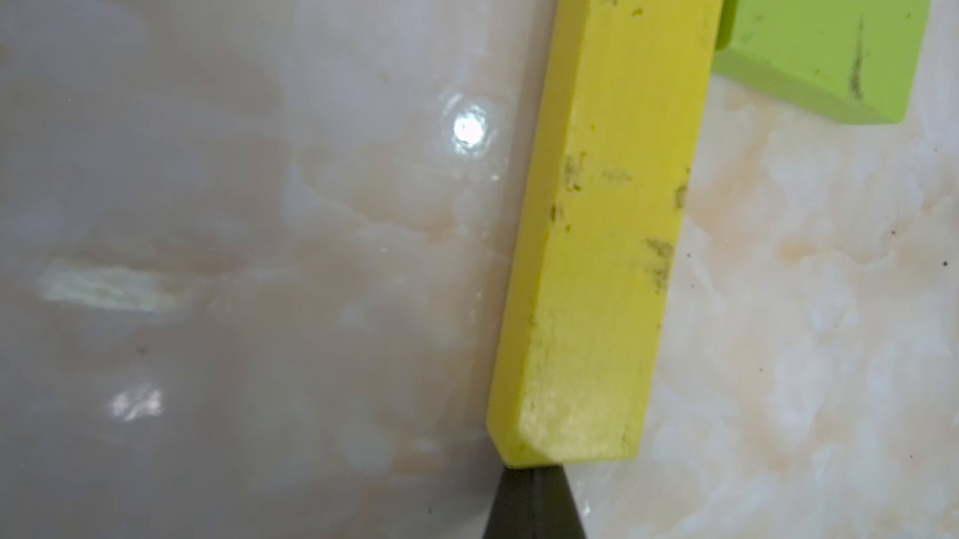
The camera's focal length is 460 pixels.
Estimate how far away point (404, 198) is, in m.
0.082
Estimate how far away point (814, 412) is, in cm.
13.7
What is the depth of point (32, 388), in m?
0.065
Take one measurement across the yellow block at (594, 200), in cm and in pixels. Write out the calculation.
Real size ≈ 2.9 cm
Edges: (527, 189), (681, 216)
Size in pixels = √((681 − 527)² + (216 − 189)²) = 156 px
